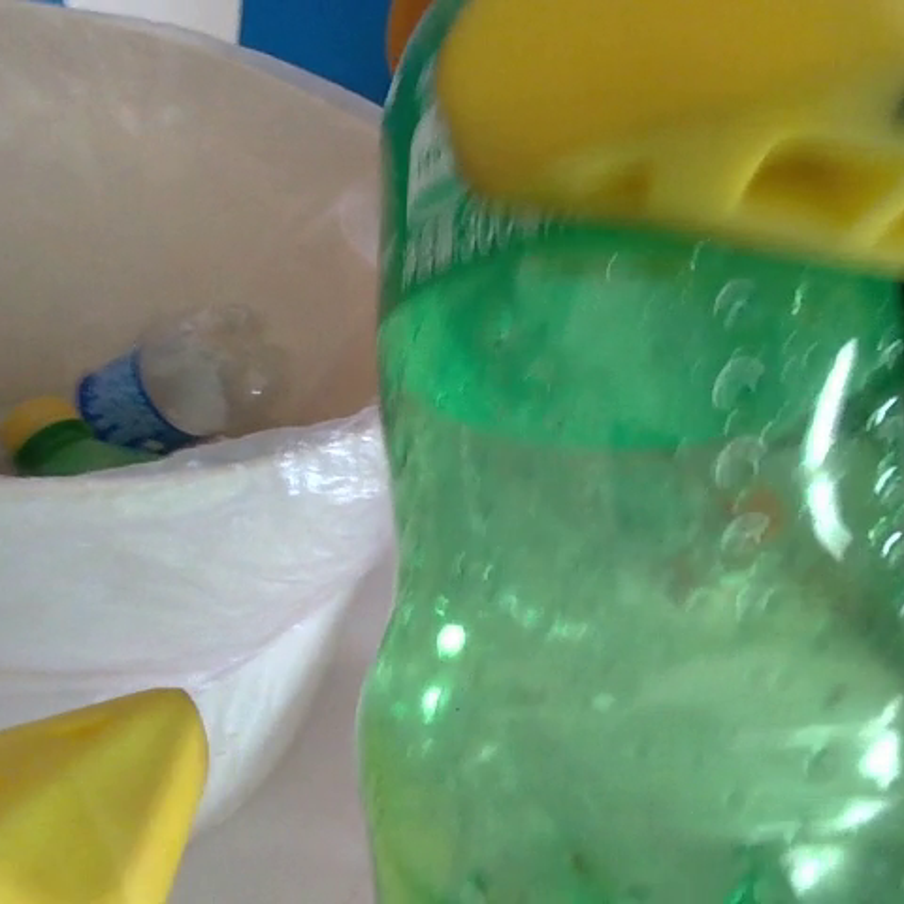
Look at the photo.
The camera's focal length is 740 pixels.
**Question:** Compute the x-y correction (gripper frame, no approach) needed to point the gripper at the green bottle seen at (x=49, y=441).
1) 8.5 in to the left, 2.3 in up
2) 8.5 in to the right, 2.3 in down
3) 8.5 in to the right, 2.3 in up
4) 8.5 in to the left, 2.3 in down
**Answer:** 4

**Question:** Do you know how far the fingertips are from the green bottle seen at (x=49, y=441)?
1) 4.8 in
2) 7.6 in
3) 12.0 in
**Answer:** 3

